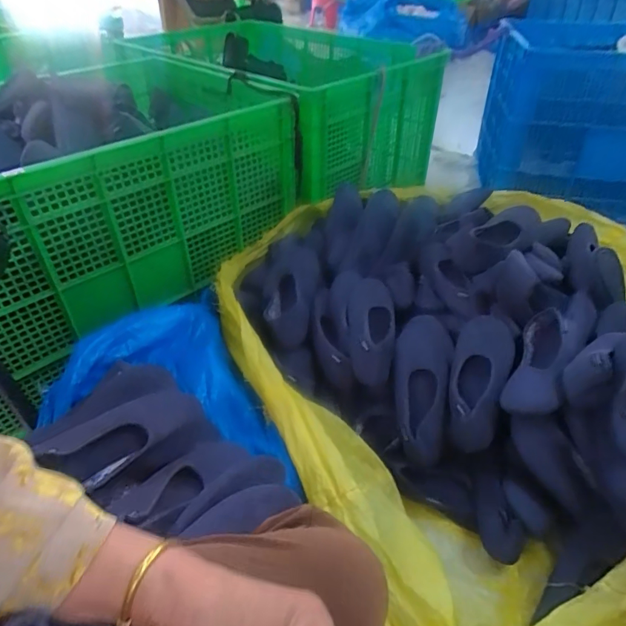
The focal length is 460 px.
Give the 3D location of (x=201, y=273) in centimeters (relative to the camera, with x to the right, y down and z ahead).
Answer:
(-27.9, -9.9, 114.3)

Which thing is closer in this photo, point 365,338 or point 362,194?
point 365,338

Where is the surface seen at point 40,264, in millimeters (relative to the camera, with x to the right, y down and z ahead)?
(-507, -91, 852)

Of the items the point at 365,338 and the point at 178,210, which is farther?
the point at 178,210

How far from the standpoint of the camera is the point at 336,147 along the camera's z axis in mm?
1367

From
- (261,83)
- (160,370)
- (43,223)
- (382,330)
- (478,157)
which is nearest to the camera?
(160,370)

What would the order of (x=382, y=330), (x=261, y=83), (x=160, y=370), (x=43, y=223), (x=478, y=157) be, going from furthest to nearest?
(x=478, y=157)
(x=261, y=83)
(x=382, y=330)
(x=43, y=223)
(x=160, y=370)

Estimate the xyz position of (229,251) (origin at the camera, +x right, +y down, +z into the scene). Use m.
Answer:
(-0.213, -0.157, 1.171)

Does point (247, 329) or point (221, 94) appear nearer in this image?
point (247, 329)

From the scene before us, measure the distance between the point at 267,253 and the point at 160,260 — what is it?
30.9 centimetres

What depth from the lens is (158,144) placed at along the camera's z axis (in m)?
0.893

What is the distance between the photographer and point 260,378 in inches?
32.57

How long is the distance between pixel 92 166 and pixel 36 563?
757 millimetres

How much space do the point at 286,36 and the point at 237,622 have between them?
2.149m

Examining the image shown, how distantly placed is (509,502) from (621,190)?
4.357ft

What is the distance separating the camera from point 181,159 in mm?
964

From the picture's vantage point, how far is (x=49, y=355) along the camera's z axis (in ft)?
3.095

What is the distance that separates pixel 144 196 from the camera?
36.86 inches

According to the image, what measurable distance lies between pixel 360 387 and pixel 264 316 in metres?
0.270

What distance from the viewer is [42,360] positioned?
0.937 m

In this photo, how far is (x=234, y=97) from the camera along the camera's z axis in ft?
4.163

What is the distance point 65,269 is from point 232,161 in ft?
1.418

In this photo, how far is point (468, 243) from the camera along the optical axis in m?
1.040
